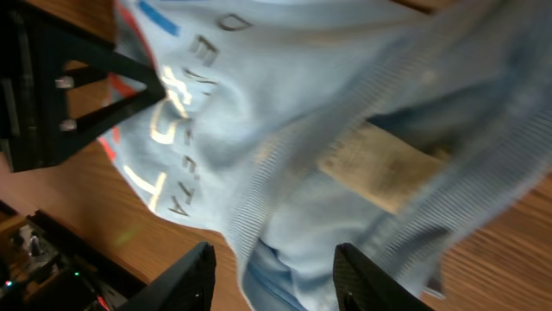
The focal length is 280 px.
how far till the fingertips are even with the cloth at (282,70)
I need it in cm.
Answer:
5.2
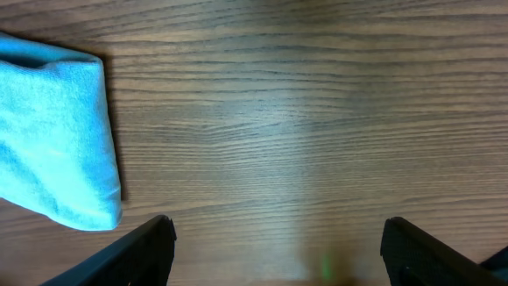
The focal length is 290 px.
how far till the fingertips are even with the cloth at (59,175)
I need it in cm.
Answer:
10.3
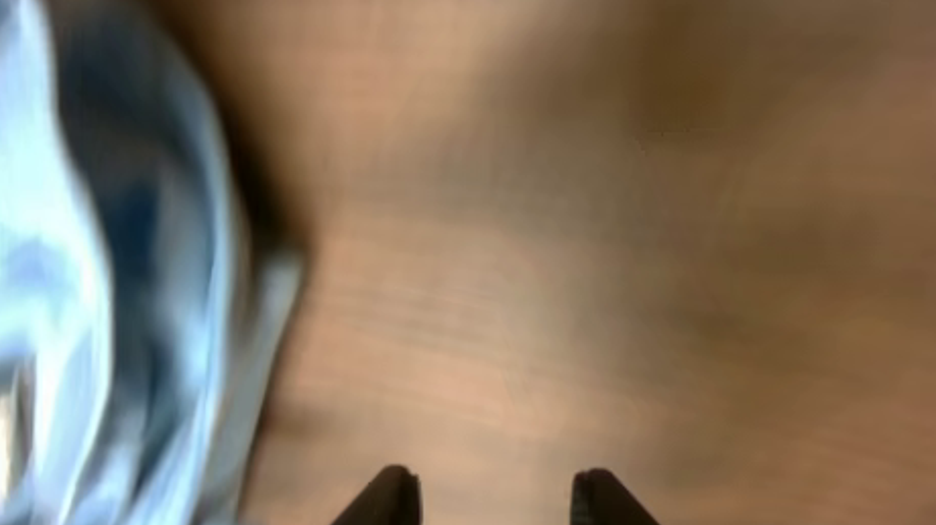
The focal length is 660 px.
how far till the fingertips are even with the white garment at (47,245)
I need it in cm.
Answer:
5.6
